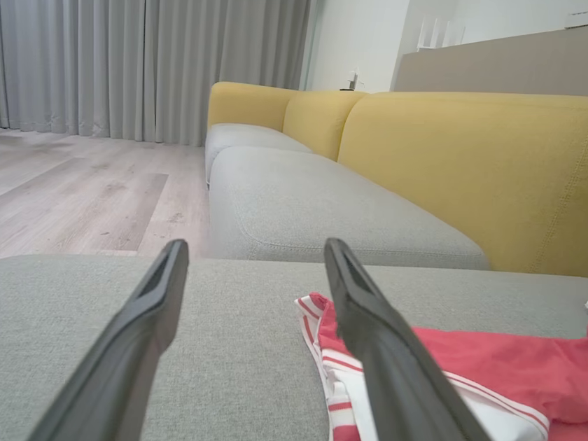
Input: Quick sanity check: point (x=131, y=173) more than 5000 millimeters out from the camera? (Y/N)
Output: N
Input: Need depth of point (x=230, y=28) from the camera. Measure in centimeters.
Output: 331.2 centimeters
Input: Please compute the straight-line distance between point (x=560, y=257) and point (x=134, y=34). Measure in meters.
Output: 3.636 meters
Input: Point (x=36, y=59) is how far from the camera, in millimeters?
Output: 2919 millimeters
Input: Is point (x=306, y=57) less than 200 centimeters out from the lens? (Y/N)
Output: N
